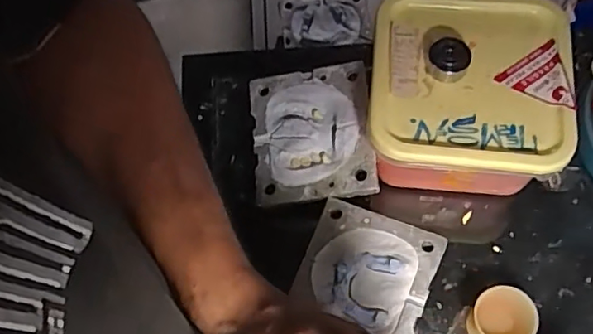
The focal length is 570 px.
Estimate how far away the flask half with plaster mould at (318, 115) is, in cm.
53.8
